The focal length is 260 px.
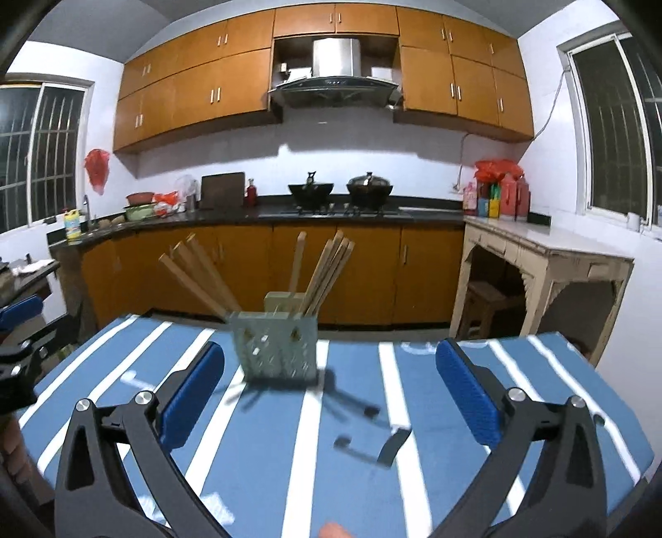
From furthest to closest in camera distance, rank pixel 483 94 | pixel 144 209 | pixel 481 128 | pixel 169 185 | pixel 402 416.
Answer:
1. pixel 169 185
2. pixel 144 209
3. pixel 481 128
4. pixel 483 94
5. pixel 402 416

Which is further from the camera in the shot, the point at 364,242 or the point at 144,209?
the point at 144,209

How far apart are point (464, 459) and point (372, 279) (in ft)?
4.41

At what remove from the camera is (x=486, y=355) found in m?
0.45

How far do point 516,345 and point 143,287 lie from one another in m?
2.30

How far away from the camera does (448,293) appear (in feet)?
5.11

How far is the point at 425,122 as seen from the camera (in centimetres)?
164.3

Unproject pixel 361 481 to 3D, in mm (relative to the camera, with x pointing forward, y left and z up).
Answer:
(226, -37, -255)

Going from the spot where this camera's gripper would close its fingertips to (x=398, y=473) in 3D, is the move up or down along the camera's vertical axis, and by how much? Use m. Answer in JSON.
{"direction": "down", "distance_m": 0.217}

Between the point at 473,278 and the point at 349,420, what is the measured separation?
1420mm

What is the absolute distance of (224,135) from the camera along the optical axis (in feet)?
6.10

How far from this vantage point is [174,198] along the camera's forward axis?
1956mm

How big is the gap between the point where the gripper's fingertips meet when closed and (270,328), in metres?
0.24

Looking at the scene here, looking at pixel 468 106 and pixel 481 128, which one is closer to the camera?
pixel 468 106

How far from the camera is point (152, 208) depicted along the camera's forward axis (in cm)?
187.0

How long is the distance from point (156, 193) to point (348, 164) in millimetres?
1874

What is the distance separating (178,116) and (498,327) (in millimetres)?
2673

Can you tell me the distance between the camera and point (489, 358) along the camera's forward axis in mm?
438

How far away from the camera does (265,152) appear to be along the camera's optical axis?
1892mm

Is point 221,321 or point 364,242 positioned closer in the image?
point 364,242

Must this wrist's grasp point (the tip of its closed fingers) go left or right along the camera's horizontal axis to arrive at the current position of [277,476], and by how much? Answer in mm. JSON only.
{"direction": "left", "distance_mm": 66}

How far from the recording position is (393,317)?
164.3 centimetres

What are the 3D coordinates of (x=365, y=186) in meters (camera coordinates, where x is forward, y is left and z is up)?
(1.581, -0.228, 0.531)

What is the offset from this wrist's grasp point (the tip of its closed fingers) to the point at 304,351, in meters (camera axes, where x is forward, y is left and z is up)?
(0.238, 0.040, -0.087)

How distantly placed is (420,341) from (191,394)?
1653mm

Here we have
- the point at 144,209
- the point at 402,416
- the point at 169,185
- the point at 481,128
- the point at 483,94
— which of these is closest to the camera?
the point at 402,416

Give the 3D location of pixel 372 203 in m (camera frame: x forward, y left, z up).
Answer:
(1.658, -0.278, 0.437)
